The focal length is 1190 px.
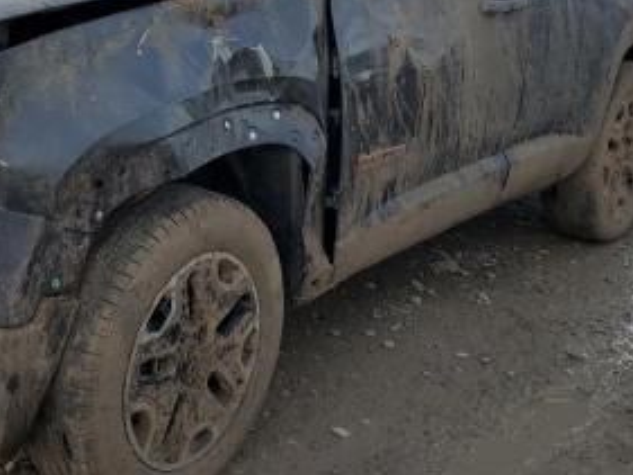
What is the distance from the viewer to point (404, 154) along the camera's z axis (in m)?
3.69

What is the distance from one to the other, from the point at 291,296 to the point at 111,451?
0.84 m

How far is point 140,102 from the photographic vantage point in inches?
106

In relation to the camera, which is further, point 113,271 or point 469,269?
point 469,269

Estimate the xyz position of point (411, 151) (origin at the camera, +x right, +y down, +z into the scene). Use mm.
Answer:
(289, -265, 3722)

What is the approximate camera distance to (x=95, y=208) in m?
2.63

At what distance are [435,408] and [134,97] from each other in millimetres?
1639

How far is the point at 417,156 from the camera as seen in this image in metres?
3.77

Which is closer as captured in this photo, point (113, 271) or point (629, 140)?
point (113, 271)

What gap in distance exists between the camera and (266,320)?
128 inches

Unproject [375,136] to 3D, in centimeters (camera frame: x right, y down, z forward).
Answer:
(17, -30, 353)

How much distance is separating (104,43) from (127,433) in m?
0.92

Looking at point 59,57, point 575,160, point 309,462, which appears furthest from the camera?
point 575,160

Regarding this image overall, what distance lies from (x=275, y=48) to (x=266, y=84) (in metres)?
0.11

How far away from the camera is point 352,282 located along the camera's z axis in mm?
4780

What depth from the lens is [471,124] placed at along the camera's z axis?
13.2 ft

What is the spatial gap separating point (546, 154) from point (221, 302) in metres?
1.95

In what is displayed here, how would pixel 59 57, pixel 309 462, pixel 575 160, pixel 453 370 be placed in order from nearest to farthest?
pixel 59 57 → pixel 309 462 → pixel 453 370 → pixel 575 160

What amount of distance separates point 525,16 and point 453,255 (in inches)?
51.2

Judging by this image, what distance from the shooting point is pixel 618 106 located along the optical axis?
17.1 feet

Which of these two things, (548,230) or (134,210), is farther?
(548,230)

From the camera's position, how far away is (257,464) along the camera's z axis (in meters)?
3.42

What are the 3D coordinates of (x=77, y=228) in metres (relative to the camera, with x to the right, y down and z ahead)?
(-0.52, -0.02, 2.59)
